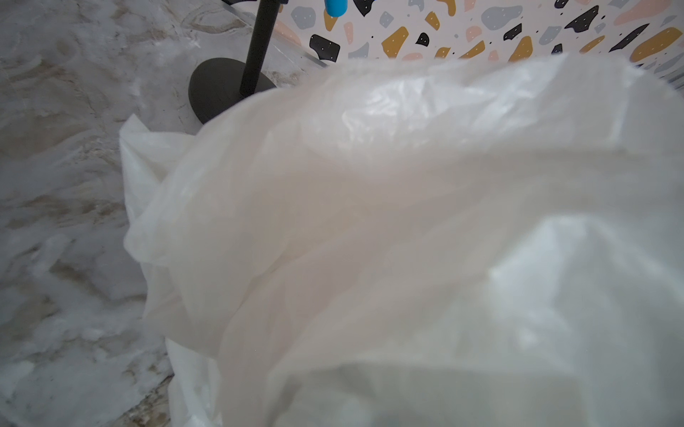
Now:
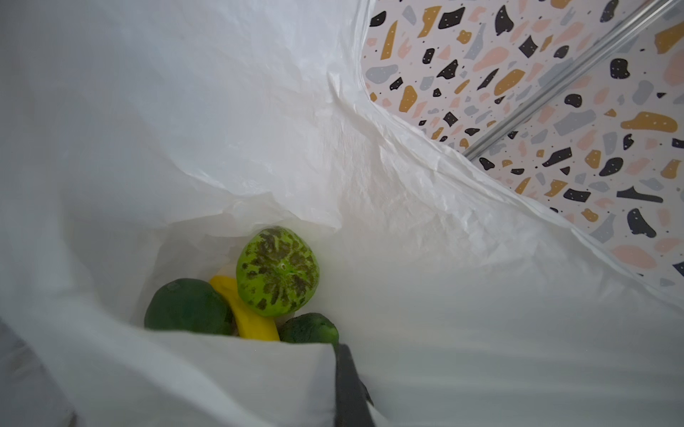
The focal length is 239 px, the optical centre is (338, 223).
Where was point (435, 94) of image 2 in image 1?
[555, 51]
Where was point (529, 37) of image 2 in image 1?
out of view
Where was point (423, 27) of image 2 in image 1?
out of view
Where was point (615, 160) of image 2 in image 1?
out of view
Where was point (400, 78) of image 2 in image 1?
[519, 24]
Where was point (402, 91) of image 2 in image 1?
[516, 43]
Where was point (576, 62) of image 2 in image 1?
out of view
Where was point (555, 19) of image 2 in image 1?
out of view
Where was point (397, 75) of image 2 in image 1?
[517, 20]
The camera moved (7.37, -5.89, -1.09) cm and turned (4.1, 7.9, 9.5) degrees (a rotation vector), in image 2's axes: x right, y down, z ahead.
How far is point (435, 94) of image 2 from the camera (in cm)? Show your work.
Match in image 1: (555, 51)
Lens distortion: small, but non-square pixels can throw off triangulation
Depth by eye ~ 54.3 cm
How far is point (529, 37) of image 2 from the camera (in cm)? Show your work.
Match in image 1: out of view, so can't triangulate
Depth by eye ~ 48.2 cm
